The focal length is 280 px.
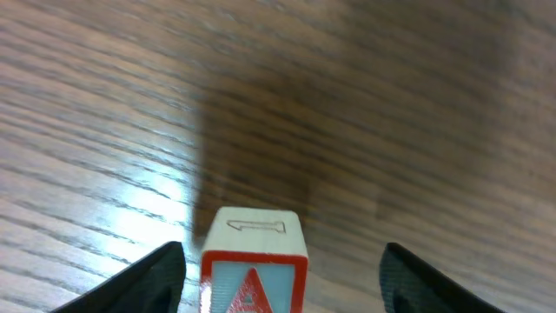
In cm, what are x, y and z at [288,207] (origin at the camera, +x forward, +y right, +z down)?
(10.8, 0.3, 1.9)

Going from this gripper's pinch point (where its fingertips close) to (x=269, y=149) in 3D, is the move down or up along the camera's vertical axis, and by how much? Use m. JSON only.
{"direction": "up", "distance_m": 0.036}

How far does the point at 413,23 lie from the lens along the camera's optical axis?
0.10 metres

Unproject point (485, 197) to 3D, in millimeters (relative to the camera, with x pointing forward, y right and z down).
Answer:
(113, 83, 17)

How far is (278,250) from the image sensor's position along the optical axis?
3.11 inches

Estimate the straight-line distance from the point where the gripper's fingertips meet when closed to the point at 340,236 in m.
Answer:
0.03

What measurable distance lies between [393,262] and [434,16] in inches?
3.30

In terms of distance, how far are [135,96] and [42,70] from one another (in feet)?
0.10

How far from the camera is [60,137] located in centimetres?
9.8

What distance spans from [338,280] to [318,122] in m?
0.07

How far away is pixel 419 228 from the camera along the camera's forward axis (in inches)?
4.48

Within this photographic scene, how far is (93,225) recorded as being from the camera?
0.344 feet

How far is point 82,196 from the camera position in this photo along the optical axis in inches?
4.03

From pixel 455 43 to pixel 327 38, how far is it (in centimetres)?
4.6

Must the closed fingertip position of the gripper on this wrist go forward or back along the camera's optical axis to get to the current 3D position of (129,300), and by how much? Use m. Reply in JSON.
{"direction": "back", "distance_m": 0.032}

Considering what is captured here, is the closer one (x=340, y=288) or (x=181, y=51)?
(x=181, y=51)

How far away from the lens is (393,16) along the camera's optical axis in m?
0.10

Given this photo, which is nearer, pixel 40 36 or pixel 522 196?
pixel 40 36

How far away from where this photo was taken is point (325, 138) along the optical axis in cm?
10.4

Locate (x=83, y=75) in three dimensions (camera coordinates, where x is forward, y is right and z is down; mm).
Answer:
(94, -66, -27)

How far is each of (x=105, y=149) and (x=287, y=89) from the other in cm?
6.8

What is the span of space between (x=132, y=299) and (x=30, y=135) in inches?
2.89

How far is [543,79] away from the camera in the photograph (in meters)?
0.10

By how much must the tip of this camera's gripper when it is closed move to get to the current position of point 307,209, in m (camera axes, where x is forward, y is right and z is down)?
(0.014, 0.012, -0.013)
